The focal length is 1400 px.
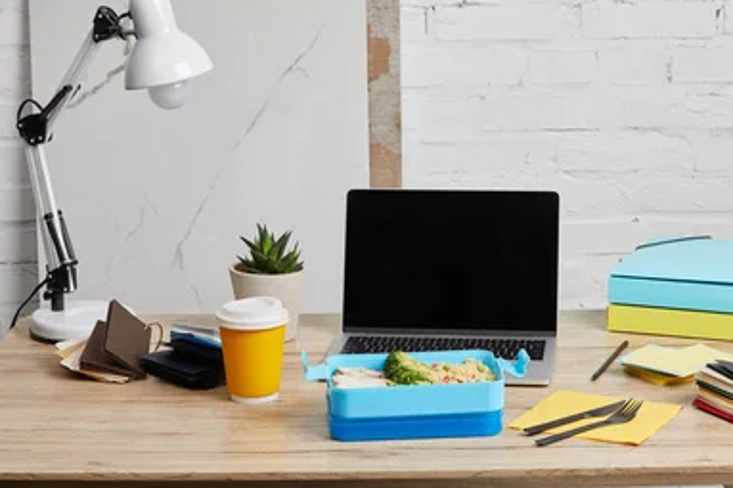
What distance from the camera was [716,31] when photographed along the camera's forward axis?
2.83 m

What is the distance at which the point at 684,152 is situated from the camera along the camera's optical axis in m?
2.88

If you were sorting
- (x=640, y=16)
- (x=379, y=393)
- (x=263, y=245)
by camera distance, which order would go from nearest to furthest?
(x=379, y=393) → (x=263, y=245) → (x=640, y=16)

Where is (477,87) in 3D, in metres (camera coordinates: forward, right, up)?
(2.86, 0.23, 0.32)

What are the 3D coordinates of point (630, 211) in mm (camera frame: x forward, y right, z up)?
(2907, 553, 68)

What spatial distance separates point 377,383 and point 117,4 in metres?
1.27

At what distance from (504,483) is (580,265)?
127 centimetres

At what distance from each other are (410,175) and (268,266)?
2.50ft

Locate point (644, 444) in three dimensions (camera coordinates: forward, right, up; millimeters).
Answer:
(1784, 357, -259)

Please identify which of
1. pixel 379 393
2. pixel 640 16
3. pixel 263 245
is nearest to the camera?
pixel 379 393

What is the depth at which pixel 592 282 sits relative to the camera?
2.94m

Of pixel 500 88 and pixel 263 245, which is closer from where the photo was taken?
pixel 263 245

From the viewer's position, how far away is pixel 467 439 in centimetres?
182

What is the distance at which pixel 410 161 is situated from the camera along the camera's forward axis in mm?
2894

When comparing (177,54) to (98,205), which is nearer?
(177,54)

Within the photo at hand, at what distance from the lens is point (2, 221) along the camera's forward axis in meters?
2.92

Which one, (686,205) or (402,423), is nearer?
(402,423)

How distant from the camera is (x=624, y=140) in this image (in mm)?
2879

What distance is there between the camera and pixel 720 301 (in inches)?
86.4

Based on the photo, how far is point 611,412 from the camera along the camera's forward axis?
1.88 metres

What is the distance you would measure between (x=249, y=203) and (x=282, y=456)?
117cm

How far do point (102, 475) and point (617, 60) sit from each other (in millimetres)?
1553

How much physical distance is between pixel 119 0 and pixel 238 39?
0.25 metres
